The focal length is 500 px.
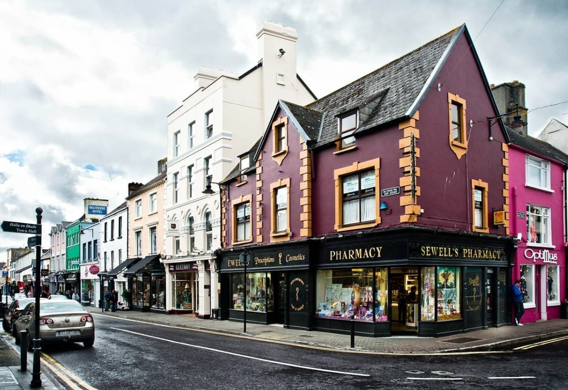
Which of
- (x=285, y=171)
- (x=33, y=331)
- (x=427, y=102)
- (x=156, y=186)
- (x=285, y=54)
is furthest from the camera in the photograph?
(x=156, y=186)

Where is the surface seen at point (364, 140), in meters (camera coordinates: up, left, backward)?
(2.03, -3.01, -18.67)

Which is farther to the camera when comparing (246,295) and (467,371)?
(246,295)

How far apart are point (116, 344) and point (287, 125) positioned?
1152cm

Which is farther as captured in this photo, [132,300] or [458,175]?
[132,300]

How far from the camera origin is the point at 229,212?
89.5 ft

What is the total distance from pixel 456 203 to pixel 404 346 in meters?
6.24

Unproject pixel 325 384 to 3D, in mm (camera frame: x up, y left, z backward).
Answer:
(-3571, -773, -9391)

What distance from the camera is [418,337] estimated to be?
662 inches

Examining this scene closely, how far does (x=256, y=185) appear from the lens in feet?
80.9

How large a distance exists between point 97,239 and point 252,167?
31.5 meters

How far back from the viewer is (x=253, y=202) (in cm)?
2495

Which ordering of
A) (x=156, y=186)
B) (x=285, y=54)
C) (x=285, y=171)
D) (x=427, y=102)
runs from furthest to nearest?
(x=156, y=186)
(x=285, y=54)
(x=285, y=171)
(x=427, y=102)

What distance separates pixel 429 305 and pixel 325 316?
14.3 ft

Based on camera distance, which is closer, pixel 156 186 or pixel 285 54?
pixel 285 54

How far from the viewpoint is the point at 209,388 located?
30.3ft

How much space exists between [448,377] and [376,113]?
11033 millimetres

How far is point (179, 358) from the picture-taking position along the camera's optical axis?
1288 centimetres

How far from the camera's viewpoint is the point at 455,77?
1929 centimetres

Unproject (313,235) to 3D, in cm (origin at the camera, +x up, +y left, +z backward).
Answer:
(-168, -121, -2063)

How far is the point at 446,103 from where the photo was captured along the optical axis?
18.8m

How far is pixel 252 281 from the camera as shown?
81.3 ft

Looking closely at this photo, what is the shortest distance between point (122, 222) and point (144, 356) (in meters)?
32.0
